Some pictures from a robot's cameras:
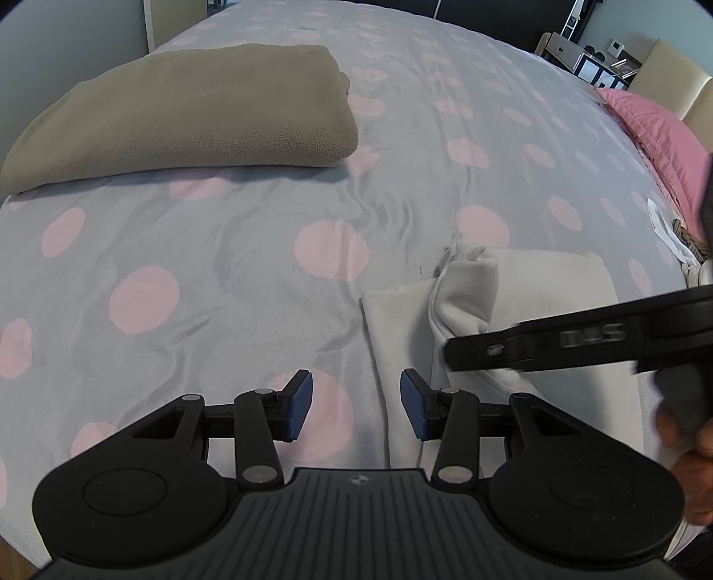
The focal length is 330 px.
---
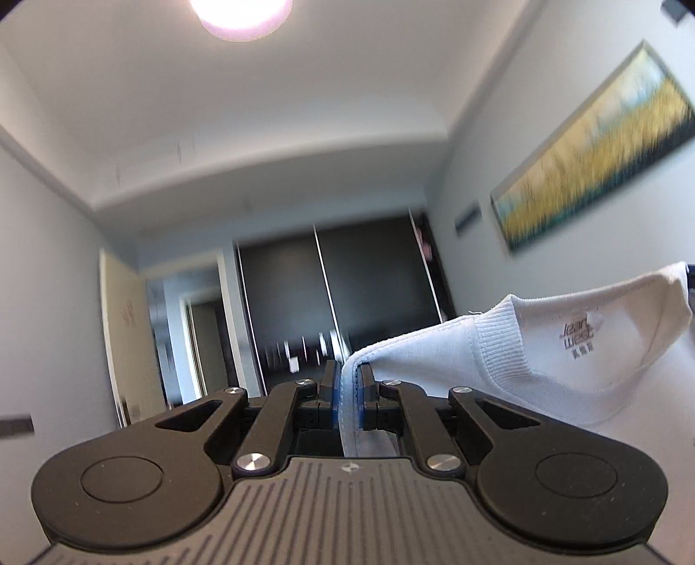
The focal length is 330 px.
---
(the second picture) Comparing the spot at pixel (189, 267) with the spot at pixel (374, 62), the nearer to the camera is the spot at pixel (374, 62).
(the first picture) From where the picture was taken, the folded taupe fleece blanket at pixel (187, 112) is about 28.5 centimeters away.
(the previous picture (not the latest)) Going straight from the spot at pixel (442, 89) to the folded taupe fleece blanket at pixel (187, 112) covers 47.9 centimeters.
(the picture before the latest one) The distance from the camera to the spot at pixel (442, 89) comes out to 54.1 centimeters.
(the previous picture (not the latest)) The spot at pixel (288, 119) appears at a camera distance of 30.1 centimeters.
